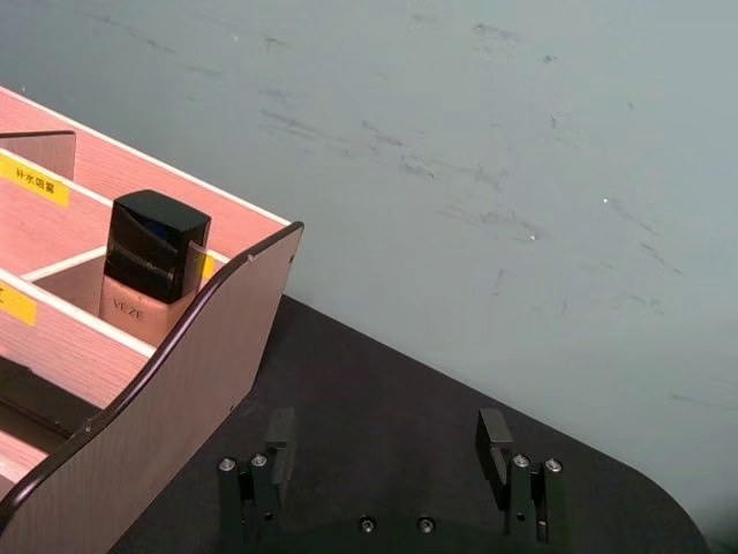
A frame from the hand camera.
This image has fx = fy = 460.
Relative to the surface at x=608, y=264, how far back does the surface at x=208, y=135 sit (cm)? Leave out the unit.
7.1
How long would a straight line from the surface at x=406, y=208 to the surface at x=411, y=264 be (cm)? Leave out the unit.
5.4
Find the real distance, not the image one, between the surface at x=208, y=135 and the surface at x=419, y=379. (in cm) Leave out the unit.
31.3
Estimate depth: the surface at x=406, y=208. (in cm) Leave out the unit.
41.4
Could you work out the distance between the surface at x=88, y=102 and the surface at x=419, y=300 (cm)? Leave out the unit.
40.6
